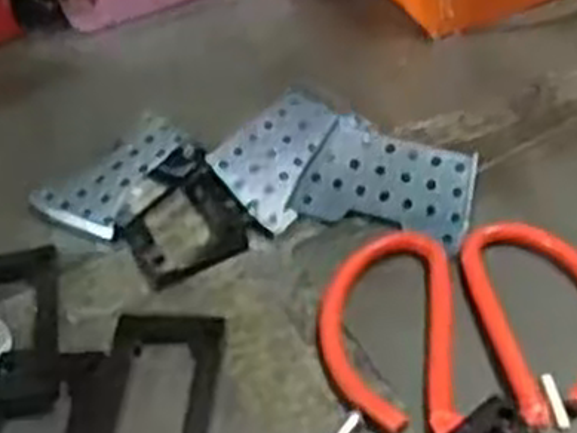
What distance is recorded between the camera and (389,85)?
516 millimetres

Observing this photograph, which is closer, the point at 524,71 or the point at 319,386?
the point at 319,386

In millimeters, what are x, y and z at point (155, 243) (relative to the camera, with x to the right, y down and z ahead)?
(-54, 11, 455)

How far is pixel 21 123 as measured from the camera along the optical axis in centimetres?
51.6

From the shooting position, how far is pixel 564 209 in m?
0.453

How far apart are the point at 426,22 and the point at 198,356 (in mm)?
218

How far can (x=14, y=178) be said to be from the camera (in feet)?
1.601

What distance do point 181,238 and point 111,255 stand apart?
1.14 inches

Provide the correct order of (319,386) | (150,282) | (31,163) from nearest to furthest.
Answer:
(319,386) → (150,282) → (31,163)

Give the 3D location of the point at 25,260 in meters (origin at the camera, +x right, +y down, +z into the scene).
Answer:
(-0.106, 0.018, 0.452)

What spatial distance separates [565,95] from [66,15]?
0.254 metres

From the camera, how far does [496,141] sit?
1.589 feet

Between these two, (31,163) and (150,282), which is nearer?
(150,282)

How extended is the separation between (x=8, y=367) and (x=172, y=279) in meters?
0.071

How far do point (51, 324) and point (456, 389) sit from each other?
0.155 m

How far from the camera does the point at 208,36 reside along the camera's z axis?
55.8 cm

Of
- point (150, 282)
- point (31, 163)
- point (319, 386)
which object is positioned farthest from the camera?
point (31, 163)

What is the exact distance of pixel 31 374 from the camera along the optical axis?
0.412 meters

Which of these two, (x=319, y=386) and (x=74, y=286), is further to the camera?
(x=74, y=286)

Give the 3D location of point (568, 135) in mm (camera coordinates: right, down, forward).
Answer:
(122, -35, 487)

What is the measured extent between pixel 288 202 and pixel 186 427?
0.366 feet

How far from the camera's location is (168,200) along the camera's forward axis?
1.546 feet

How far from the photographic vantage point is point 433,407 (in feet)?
1.259
